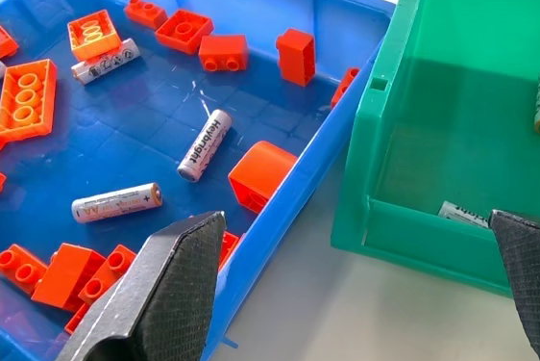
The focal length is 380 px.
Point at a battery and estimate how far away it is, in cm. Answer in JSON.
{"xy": [146, 196], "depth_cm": 22.5}
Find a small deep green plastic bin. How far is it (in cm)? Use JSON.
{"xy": [445, 132], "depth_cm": 25.7}
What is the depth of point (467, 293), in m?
0.201
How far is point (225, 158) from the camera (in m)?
0.254
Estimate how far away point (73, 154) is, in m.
0.264
